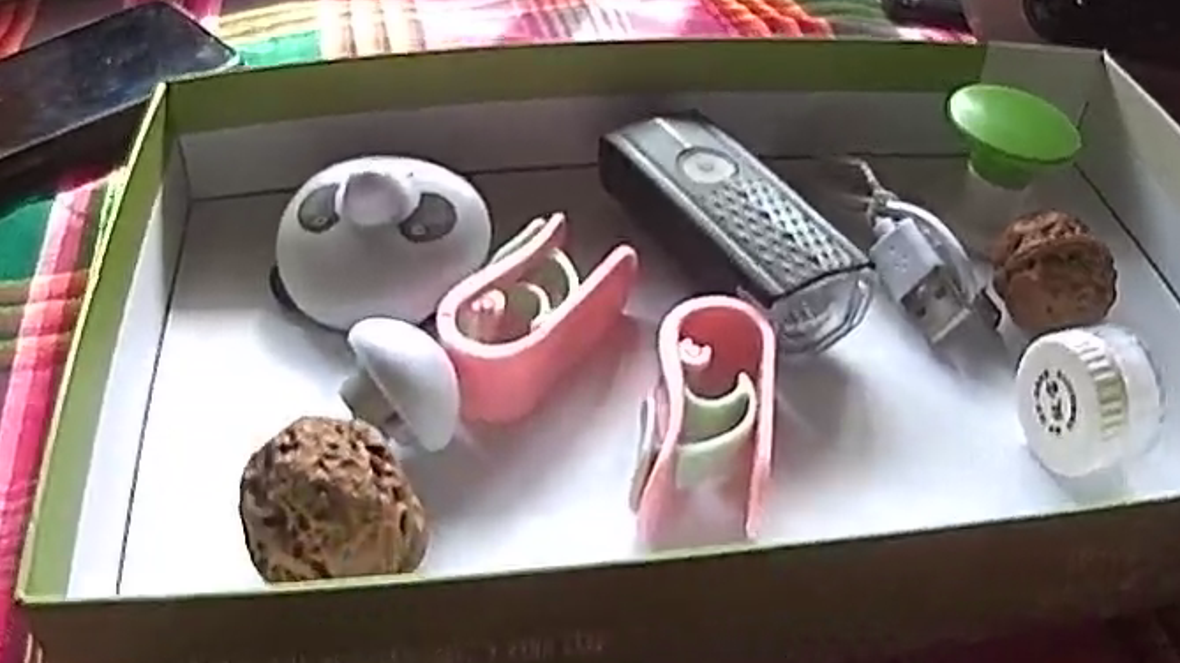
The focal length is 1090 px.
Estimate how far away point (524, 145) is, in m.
0.251
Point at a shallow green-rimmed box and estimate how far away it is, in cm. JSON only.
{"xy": [140, 307], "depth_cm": 20.2}
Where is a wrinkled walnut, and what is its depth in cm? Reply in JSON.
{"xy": [328, 496], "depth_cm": 15.6}
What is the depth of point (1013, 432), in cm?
20.2
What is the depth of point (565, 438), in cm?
19.9
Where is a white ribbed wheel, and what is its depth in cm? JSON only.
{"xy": [1087, 399], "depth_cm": 17.6}
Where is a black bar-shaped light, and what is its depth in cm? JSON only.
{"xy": [731, 228], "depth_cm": 20.8}
